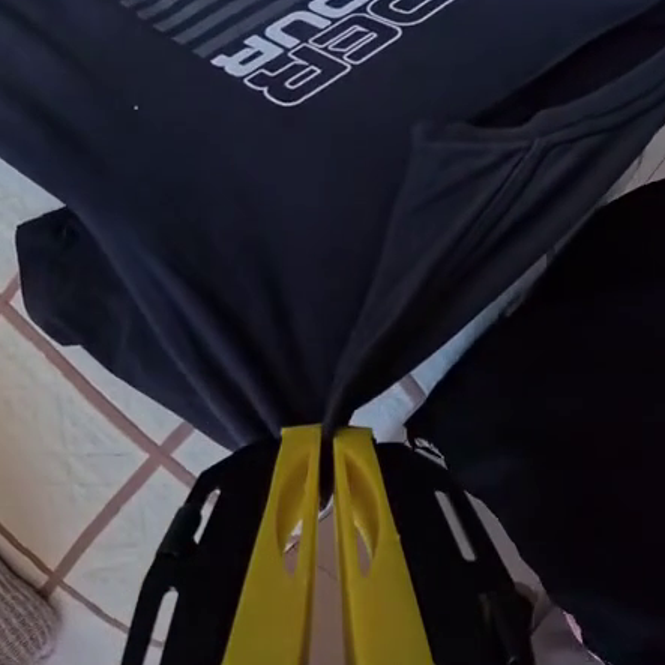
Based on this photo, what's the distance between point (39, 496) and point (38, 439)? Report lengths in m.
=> About 0.062 m
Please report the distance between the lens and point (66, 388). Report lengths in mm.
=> About 342 mm
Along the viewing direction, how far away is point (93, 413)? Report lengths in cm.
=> About 34.4 cm
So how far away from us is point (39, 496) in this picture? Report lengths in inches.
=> About 13.4 in
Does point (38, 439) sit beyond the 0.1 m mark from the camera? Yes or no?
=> Yes
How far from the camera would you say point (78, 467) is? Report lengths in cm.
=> About 34.3 cm
